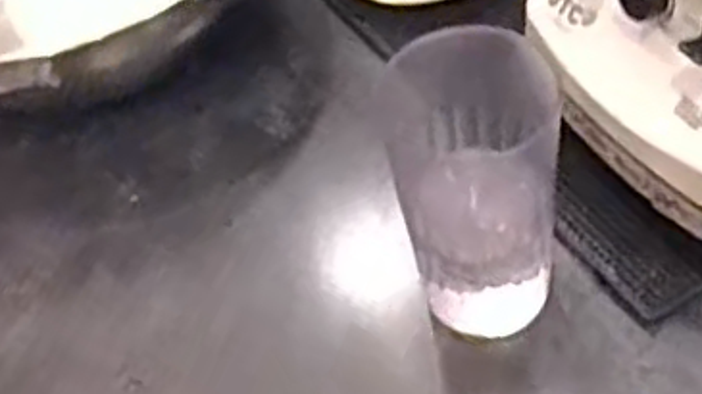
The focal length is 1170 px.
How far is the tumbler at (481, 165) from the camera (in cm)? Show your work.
Edges: (471, 25), (471, 338)
True size ≈ 16.8 cm
Size in pixels = 338 − 25 = 313 px
Depth = focal length × true size / size in pixels = 1170 × 16.8 / 313 = 62.8 cm
